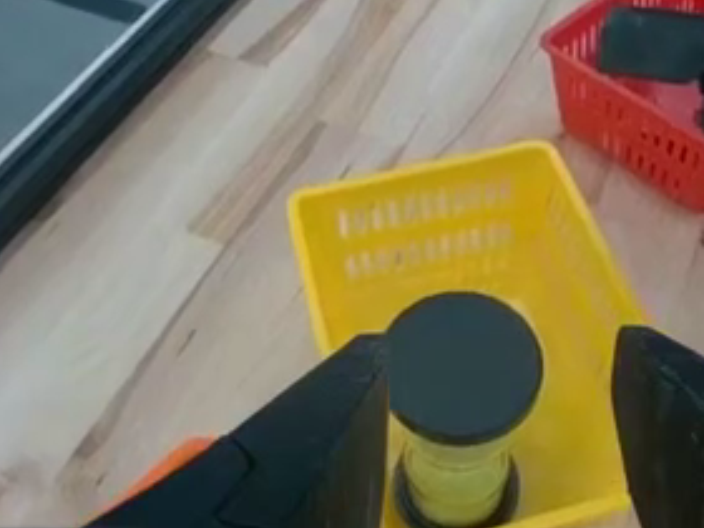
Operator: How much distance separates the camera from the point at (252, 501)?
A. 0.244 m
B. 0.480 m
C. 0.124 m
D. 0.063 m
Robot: D
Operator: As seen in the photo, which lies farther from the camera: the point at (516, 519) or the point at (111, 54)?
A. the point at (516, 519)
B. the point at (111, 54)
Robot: B
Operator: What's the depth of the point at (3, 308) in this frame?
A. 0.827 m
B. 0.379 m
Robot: B
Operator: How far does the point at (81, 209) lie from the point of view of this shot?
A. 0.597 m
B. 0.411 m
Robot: B
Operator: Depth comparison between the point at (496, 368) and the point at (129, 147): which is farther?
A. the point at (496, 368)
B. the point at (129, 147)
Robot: B
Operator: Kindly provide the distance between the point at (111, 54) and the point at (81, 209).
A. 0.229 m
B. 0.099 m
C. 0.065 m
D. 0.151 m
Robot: B
